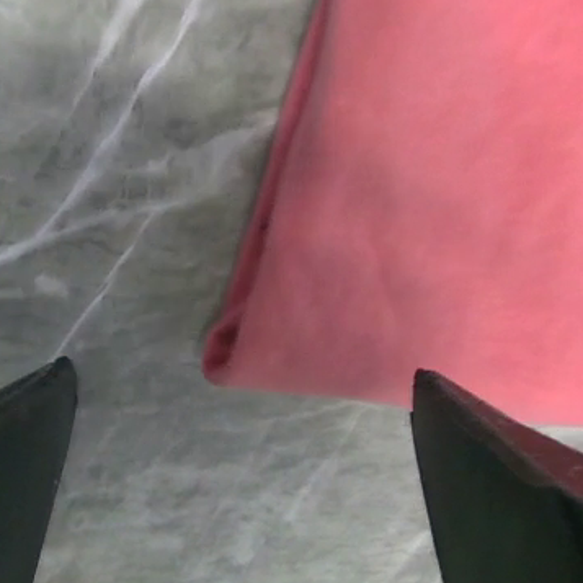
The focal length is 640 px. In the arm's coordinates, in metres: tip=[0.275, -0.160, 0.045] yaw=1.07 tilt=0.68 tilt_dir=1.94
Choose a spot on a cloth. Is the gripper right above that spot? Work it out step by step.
Cloth: at (525, 198)
Going straight down, the gripper lands at: (185, 321)
Gap right in the picture ≈ 0.109 m
Gap up in the picture ≈ 0.029 m
Picture right, in the arm's axes = (cos(yaw), sin(yaw)) = (cos(1.07), sin(1.07)) = (0.480, 0.877)
Picture up, in the arm's axes = (-sin(yaw), cos(yaw)) = (-0.877, 0.480)
Move = gap right × picture right + gap up × picture up = 0.109 × (0.480, 0.877) + 0.029 × (-0.877, 0.480) = (0.027, 0.110) m
New position = tip + move = (0.275, -0.160) + (0.027, 0.110) = (0.302, -0.050) m
Length of the move = √(0.027² + 0.110²) = 0.113 m
Lined up (within 0.02 m)? 0.113 ≥ 0.02, so no
